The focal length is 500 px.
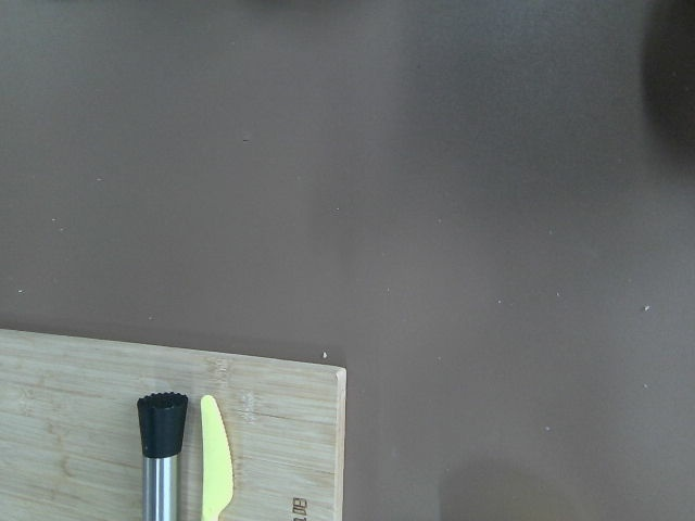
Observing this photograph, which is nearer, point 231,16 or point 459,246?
point 459,246

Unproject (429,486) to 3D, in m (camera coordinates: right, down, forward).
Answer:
(0.051, 0.144, 0.317)

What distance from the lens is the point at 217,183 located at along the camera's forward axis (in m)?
0.363

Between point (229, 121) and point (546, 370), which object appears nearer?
point (546, 370)

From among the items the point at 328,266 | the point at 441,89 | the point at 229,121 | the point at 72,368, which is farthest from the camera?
the point at 72,368

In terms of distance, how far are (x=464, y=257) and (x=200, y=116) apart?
21.5cm

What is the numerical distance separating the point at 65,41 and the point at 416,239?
0.329 metres

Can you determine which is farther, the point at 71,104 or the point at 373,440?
the point at 71,104

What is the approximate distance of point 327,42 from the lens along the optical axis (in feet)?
1.103

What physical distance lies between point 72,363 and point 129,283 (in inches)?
2.91

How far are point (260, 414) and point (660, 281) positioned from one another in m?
0.255

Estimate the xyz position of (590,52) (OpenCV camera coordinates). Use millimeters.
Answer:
(138, -118, 287)

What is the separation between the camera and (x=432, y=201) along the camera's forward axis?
1.034ft

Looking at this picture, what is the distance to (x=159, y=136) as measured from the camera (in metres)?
0.378

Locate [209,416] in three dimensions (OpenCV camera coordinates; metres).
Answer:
(-0.094, 0.106, 0.337)

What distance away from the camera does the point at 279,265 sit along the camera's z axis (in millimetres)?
348

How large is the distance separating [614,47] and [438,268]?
0.526ft

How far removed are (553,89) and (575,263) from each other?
10.2 centimetres

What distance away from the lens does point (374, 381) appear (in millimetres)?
328

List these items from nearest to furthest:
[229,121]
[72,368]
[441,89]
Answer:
[441,89] < [229,121] < [72,368]

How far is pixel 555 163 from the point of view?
0.293 m

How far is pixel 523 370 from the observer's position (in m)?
0.300

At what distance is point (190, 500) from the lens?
34.9cm
